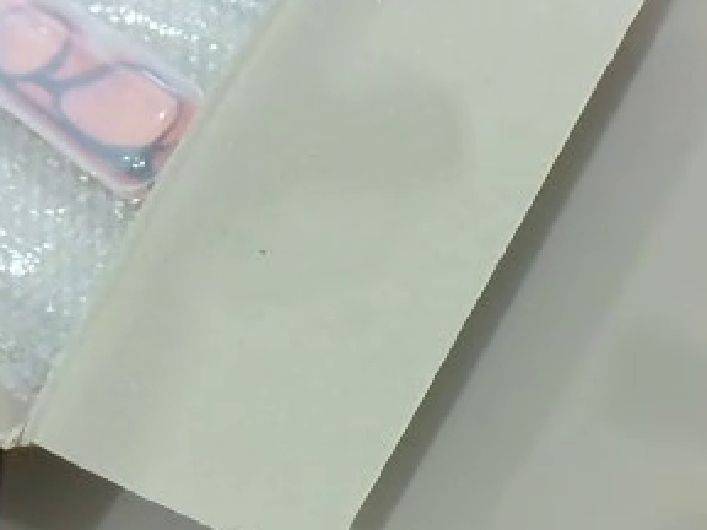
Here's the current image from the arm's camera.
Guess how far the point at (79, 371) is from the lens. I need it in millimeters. Approx. 309 mm.
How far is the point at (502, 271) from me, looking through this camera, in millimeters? Approx. 392 mm.
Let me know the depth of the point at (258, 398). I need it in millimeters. Approx. 329 mm.
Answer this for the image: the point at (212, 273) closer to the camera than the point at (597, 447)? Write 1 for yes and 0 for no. 1
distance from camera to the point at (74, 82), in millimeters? Approx. 434 mm.
